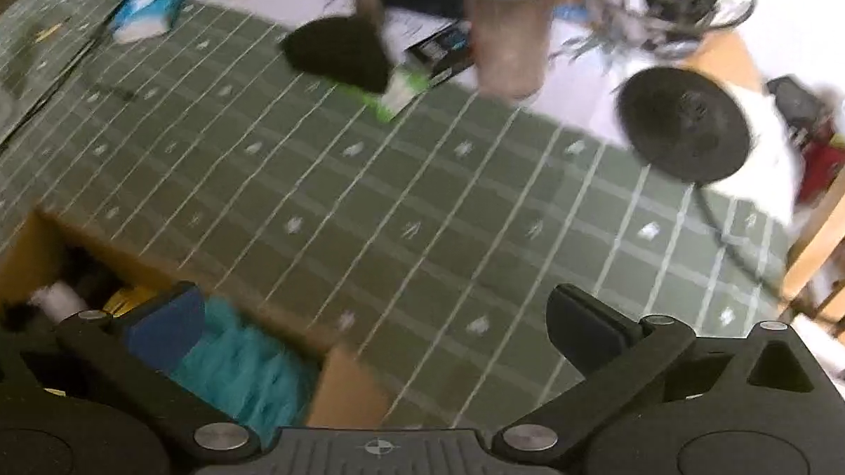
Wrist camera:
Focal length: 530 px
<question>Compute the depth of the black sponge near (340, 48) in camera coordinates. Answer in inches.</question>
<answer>That's 20.0 inches.</answer>
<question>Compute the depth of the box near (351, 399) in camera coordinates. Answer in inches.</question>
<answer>That's 10.4 inches.</answer>
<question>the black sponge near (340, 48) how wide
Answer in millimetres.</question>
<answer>It's about 66 millimetres across.</answer>
